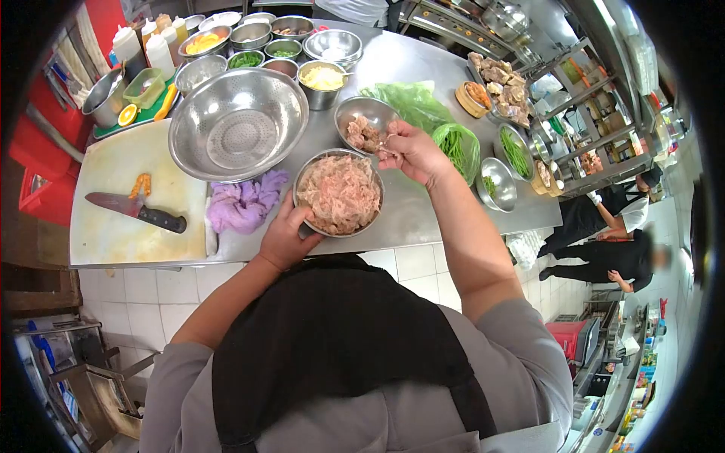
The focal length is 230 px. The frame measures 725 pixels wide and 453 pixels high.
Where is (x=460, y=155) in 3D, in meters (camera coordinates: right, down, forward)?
(0.315, -0.225, 0.607)

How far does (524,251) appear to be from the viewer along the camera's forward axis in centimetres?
119.9

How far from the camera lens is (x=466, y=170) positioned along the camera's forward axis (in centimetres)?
61.0

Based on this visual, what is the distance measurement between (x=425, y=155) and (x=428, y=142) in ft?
0.083

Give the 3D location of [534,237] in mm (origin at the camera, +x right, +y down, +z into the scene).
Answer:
(1246, 36, 1248)

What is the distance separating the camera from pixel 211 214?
14.52 inches

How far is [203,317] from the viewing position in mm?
260

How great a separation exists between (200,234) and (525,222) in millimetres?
1387

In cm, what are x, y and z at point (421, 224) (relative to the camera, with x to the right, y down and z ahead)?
(16.4, -1.9, 54.5)

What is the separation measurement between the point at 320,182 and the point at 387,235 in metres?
0.200

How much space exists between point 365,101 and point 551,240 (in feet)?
5.896

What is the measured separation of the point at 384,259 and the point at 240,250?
1.048m

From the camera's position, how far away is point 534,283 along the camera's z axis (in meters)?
1.757

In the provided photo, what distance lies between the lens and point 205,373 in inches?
5.91

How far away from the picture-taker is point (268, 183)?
0.443 m

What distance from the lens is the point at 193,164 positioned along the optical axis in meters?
0.333

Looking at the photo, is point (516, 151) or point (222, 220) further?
point (516, 151)

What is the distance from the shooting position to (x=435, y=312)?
0.803ft

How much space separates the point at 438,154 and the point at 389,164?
0.094m
